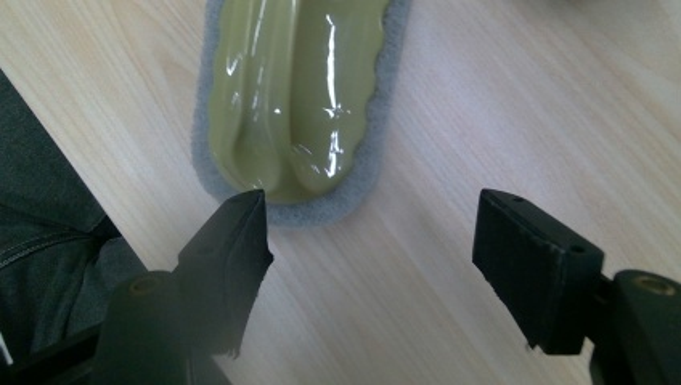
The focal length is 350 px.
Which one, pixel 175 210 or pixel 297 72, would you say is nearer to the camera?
pixel 297 72

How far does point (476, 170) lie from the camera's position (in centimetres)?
15.3

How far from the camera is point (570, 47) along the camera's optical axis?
0.476ft

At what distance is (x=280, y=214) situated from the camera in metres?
0.162

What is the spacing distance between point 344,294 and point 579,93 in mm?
135

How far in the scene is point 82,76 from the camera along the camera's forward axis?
0.171m

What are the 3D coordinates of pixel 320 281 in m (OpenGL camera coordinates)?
(-0.009, -0.043, -0.166)

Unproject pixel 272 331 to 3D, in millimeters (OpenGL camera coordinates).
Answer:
(-33, -68, -170)

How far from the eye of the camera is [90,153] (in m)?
0.173

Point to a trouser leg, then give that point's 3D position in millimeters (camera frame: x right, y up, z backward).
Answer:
(47, 201), at (-235, -7, -278)

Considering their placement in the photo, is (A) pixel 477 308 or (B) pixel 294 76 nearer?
(B) pixel 294 76

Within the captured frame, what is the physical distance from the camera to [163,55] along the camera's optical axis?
6.50 inches

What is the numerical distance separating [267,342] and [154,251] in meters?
0.072

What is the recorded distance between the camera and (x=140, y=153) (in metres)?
0.170

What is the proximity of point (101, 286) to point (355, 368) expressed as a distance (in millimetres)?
224

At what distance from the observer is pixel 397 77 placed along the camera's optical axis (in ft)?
0.507

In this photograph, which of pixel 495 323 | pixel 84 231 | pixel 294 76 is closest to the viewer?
pixel 294 76
